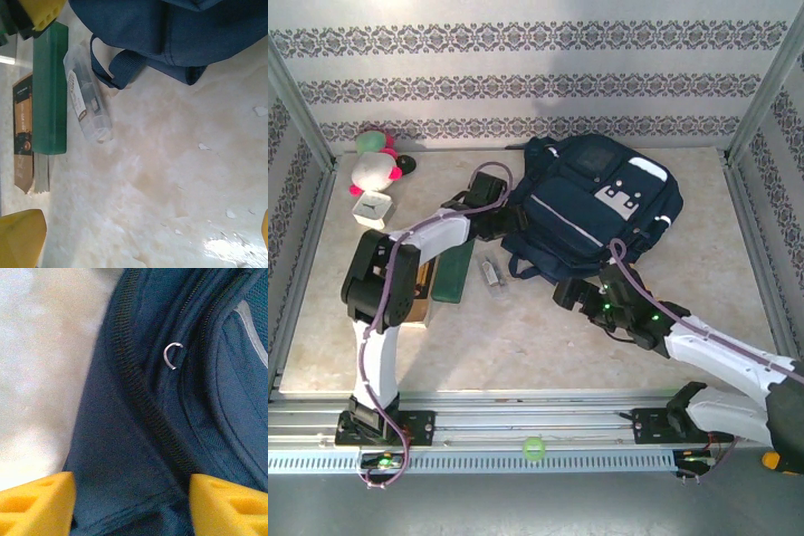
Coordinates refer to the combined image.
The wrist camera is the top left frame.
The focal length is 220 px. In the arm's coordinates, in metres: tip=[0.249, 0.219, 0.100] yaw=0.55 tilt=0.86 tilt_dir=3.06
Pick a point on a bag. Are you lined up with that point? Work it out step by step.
Bag: pixel (198, 28)
Where the gripper would land if it went straight down: (239, 186)
Gap right in the image ≈ -0.011 m
Gap up in the image ≈ 0.105 m
Image right, in the arm's axes = (cos(yaw), sin(yaw)) = (cos(0.55), sin(0.55)) = (0.853, 0.523)
Image up, in the arm's axes = (-sin(yaw), cos(yaw)) = (-0.523, 0.853)
Move = gap right · image right + gap up · image up = -0.011 · (0.853, 0.523) + 0.105 · (-0.523, 0.853) = (-0.064, 0.084) m
Target = tip + move = (0.249, 0.219) + (-0.064, 0.084) = (0.185, 0.303) m
Distance to move = √((-0.064)² + 0.084²) = 0.106 m
Lined up (within 0.02 m)? 0.106 ≥ 0.02, so no
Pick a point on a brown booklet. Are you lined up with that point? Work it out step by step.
Brown booklet: pixel (23, 135)
Where the gripper would land if it went straight down: (239, 186)
Gap right in the image ≈ -0.397 m
Gap up in the image ≈ 0.044 m
Image right, in the arm's axes = (cos(yaw), sin(yaw)) = (cos(0.55), sin(0.55)) = (0.853, 0.523)
Image up, in the arm's axes = (-sin(yaw), cos(yaw)) = (-0.523, 0.853)
Move = gap right · image right + gap up · image up = -0.397 · (0.853, 0.523) + 0.044 · (-0.523, 0.853) = (-0.362, -0.170) m
Target = tip + move = (0.249, 0.219) + (-0.362, -0.170) = (-0.113, 0.049) m
Distance to move = √((-0.362)² + (-0.170)²) = 0.400 m
Lined up (within 0.02 m)? 0.400 ≥ 0.02, so no
